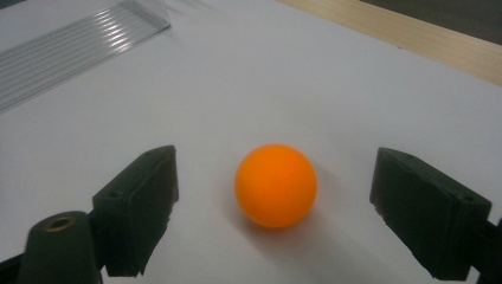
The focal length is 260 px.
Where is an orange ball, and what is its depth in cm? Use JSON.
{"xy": [276, 184], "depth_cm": 11.4}
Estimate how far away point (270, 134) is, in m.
0.174
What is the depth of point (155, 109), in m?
0.194
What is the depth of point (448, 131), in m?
0.167
